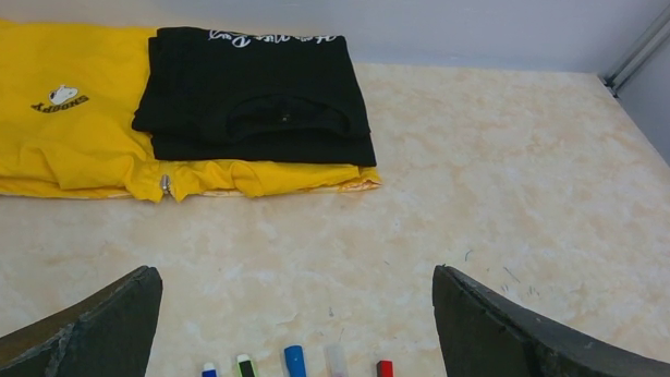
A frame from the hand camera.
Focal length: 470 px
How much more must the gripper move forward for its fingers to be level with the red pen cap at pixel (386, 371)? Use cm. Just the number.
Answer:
9.1
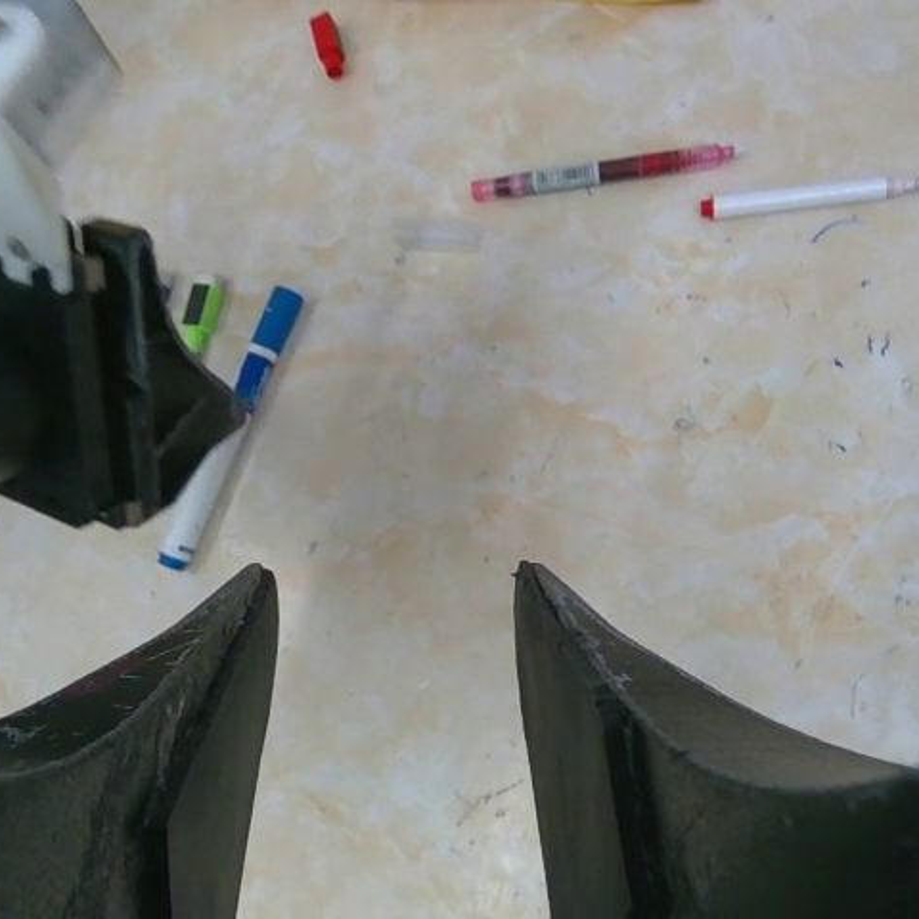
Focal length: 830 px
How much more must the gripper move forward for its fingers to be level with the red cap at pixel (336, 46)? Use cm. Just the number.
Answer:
36.0
